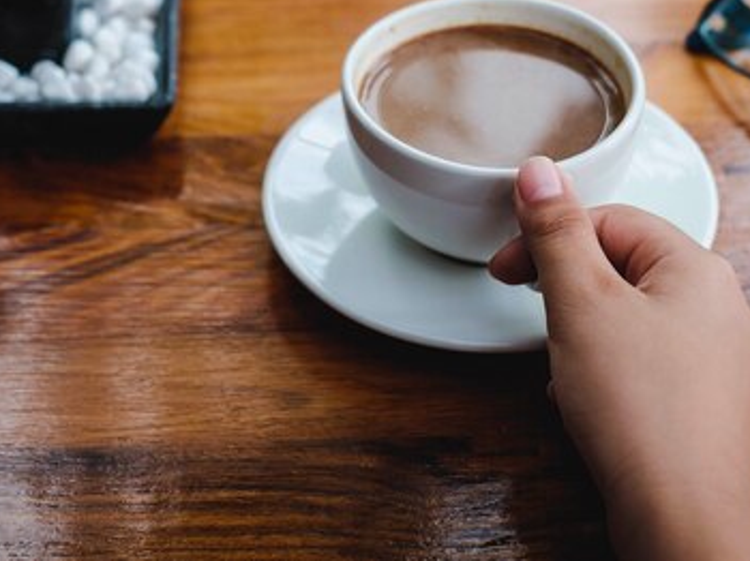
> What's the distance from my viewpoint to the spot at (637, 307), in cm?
Approx. 57.0 cm
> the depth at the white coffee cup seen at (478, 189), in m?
Approx. 0.601 m
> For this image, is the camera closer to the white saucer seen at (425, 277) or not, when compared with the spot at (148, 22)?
Yes
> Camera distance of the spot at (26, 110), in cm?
Approx. 69.3 cm
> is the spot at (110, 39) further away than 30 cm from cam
Yes
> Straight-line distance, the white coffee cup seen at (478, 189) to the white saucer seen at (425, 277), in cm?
Approx. 4.5 cm
